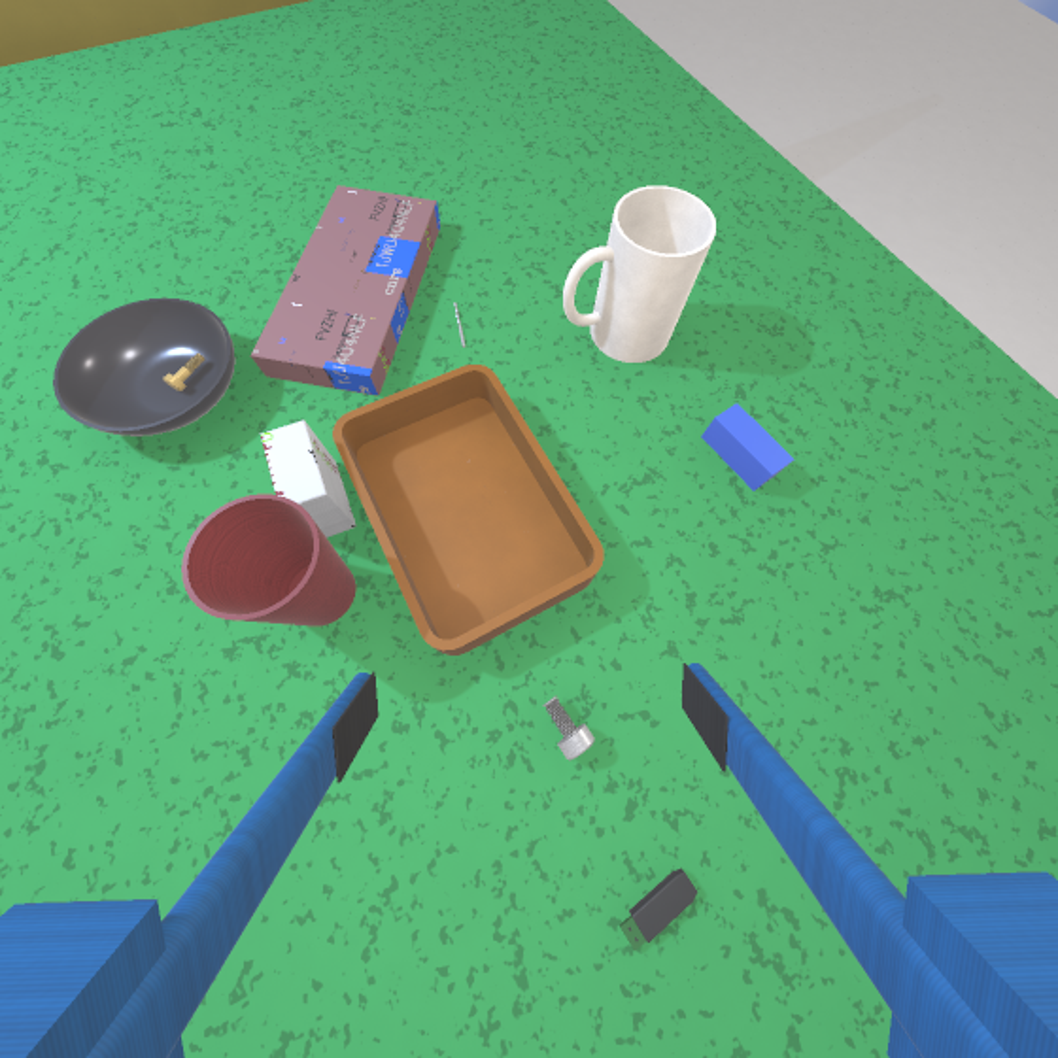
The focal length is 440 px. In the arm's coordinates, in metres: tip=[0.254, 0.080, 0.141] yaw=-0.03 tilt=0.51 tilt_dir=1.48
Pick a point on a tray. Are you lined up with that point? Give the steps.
Tray: pixel (465, 507)
Spot straight below the gripper: (519, 694)
Gap right in the picture ~ -0.041 m
Gap up in the picture ~ 0.146 m
Picture right, in the arm's axes = (cos(yaw), sin(yaw)) = (cos(-0.03), sin(-0.03)) = (1.000, -0.030)
Picture up, in the arm's axes = (-sin(yaw), cos(yaw)) = (0.030, 1.000)
Move = gap right * picture right + gap up * picture up = -0.041 * (1.000, -0.030) + 0.146 * (0.030, 1.000) = (-0.037, 0.147) m
New position = tip + move = (0.254, 0.080) + (-0.037, 0.147) = (0.217, 0.227) m
Distance to move = sqrt((-0.037)**2 + 0.147**2) = 0.152 m
Lined up (within 0.02 m)? 0.152 >= 0.02, so no
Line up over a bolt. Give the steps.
Bolt: pixel (569, 732)
Spot straight below the gripper: (519, 694)
Gap right in the picture ~ 0.033 m
Gap up in the picture ~ -0.024 m
Picture right, in the arm's axes = (cos(yaw), sin(yaw)) = (cos(-0.03), sin(-0.03)) = (1.000, -0.030)
Picture up, in the arm's axes = (-sin(yaw), cos(yaw)) = (0.030, 1.000)
Move = gap right * picture right + gap up * picture up = 0.033 * (1.000, -0.030) + (-0.024) * (0.030, 1.000) = (0.032, -0.025) m
New position = tip + move = (0.254, 0.080) + (0.032, -0.025) = (0.286, 0.055) m
Distance to move = sqrt(0.032**2 + (-0.025)**2) = 0.041 m
Already lined up (within 0.02 m)? 0.041 >= 0.02, so no
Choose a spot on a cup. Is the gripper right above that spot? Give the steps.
Cup: pixel (265, 565)
Spot straight below the gripper: (519, 694)
Gap right in the picture ~ -0.175 m
Gap up in the picture ~ 0.088 m
Picture right, in the arm's axes = (cos(yaw), sin(yaw)) = (cos(-0.03), sin(-0.03)) = (1.000, -0.030)
Picture up, in the arm's axes = (-sin(yaw), cos(yaw)) = (0.030, 1.000)
Move = gap right * picture right + gap up * picture up = -0.175 * (1.000, -0.030) + 0.088 * (0.030, 1.000) = (-0.172, 0.093) m
New position = tip + move = (0.254, 0.080) + (-0.172, 0.093) = (0.082, 0.173) m
Distance to move = sqrt((-0.172)**2 + 0.093**2) = 0.196 m
Lined up (within 0.02 m)? 0.196 >= 0.02, so no
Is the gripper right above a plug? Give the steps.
Plug: pixel (658, 907)
Spot straight below the gripper: (519, 694)
Gap right in the picture ~ 0.082 m
Gap up in the picture ~ -0.124 m
Picture right, in the arm's axes = (cos(yaw), sin(yaw)) = (cos(-0.03), sin(-0.03)) = (1.000, -0.030)
Picture up, in the arm's axes = (-sin(yaw), cos(yaw)) = (0.030, 1.000)
Move = gap right * picture right + gap up * picture up = 0.082 * (1.000, -0.030) + (-0.124) * (0.030, 1.000) = (0.078, -0.126) m
New position = tip + move = (0.254, 0.080) + (0.078, -0.126) = (0.332, -0.046) m
Distance to move = sqrt(0.078**2 + (-0.126)**2) = 0.148 m
Lined up (within 0.02 m)? 0.148 >= 0.02, so no
